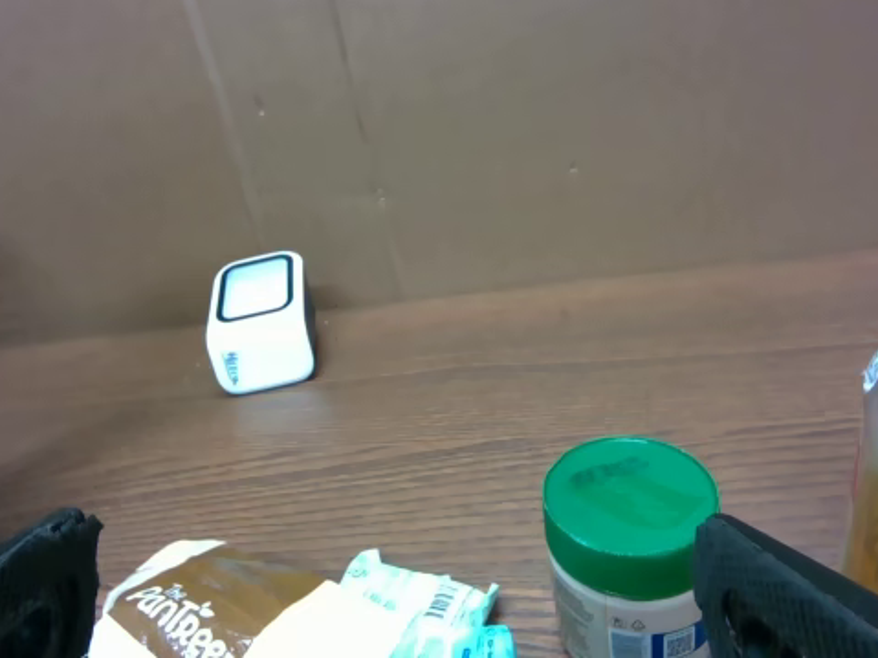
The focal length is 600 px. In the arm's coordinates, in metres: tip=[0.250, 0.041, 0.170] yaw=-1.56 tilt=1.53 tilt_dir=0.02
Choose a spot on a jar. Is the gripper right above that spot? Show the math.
Jar: pixel (631, 495)
Going straight down, the gripper lands: below the image
Offset right in the image ≈ 0.065 m
Offset up in the image ≈ 0.104 m
Image right, in the arm's axes = (cos(yaw), sin(yaw)) = (cos(-1.56), sin(-1.56)) = (0.011, -1.000)
Image up, in the arm's axes = (-sin(yaw), cos(yaw)) = (1.000, 0.011)
Move = offset right * image right + offset up * image up = 0.065 * (0.011, -1.000) + 0.104 * (1.000, 0.011) = (0.105, -0.064) m
New position = tip + move = (0.250, 0.041) + (0.105, -0.064) = (0.355, -0.023) m
Distance to move = sqrt(0.105^2 + (-0.064)^2) = 0.123 m
Lined up (within 0.02 m)? 0.123 >= 0.02, so no
